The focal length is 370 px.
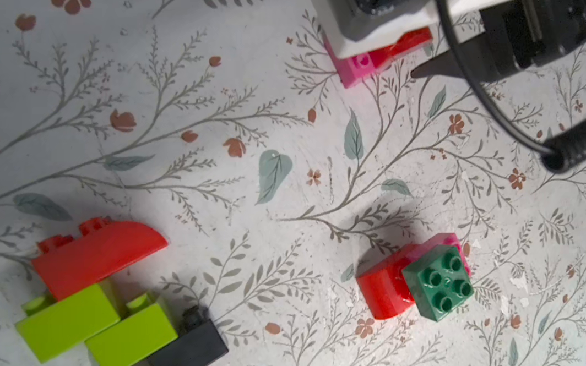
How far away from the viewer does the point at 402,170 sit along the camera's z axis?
0.858ft

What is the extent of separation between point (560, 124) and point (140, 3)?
1.099 feet

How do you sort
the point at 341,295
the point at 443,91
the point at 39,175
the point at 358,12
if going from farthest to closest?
1. the point at 443,91
2. the point at 341,295
3. the point at 39,175
4. the point at 358,12

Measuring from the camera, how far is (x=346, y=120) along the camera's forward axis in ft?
0.839

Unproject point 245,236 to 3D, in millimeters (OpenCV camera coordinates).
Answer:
(-26, 31, 232)

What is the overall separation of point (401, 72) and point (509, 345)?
227mm

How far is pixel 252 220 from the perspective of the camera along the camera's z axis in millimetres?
234

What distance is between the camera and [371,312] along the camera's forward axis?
0.798ft

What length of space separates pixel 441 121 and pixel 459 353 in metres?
0.171

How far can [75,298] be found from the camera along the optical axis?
0.182 m

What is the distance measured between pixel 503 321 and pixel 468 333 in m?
0.038

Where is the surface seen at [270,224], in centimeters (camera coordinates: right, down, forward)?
(-1.1, 2.5, 23.6)

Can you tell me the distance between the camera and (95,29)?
0.229 metres

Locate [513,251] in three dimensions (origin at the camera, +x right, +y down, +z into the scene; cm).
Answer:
(18.7, 5.3, 27.9)

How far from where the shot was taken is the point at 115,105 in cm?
22.6

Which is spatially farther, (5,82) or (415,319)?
(415,319)

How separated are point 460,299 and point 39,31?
253 millimetres

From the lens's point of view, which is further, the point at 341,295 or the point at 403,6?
the point at 341,295

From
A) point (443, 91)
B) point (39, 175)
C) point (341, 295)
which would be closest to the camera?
point (39, 175)

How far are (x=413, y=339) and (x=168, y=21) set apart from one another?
0.242 meters

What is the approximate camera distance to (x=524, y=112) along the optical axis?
0.296 meters

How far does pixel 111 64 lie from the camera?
0.228 metres

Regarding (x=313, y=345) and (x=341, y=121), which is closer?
(x=313, y=345)
